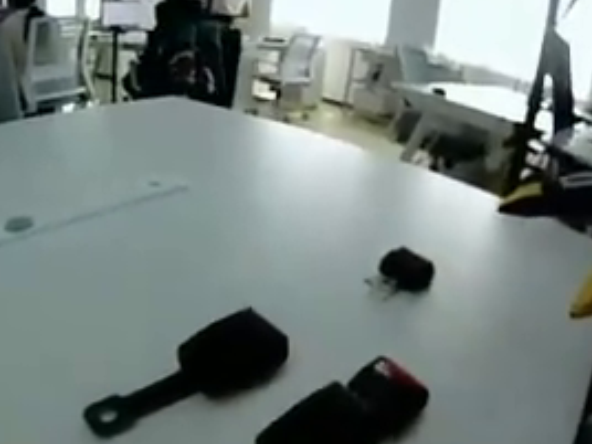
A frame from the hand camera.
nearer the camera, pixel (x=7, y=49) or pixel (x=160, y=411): Pixel (x=160, y=411).
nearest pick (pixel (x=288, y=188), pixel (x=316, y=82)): Pixel (x=288, y=188).
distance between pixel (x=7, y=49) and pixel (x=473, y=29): 4.732m.
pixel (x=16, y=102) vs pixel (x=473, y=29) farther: Pixel (x=473, y=29).
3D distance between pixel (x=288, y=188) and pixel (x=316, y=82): 5.289m.
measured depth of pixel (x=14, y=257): 0.427m.
